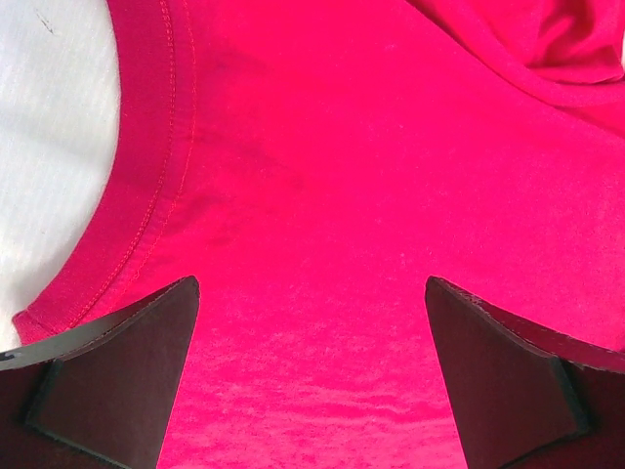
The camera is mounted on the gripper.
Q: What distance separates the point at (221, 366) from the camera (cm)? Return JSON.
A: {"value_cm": 20.8}
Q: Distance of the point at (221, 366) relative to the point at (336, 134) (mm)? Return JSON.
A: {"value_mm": 135}
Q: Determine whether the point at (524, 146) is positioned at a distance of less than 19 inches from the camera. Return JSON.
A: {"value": true}
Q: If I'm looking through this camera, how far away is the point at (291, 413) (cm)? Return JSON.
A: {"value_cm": 23.8}
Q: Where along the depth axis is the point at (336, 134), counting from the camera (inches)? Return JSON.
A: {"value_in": 7.2}
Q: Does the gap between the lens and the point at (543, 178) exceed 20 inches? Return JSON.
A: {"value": false}
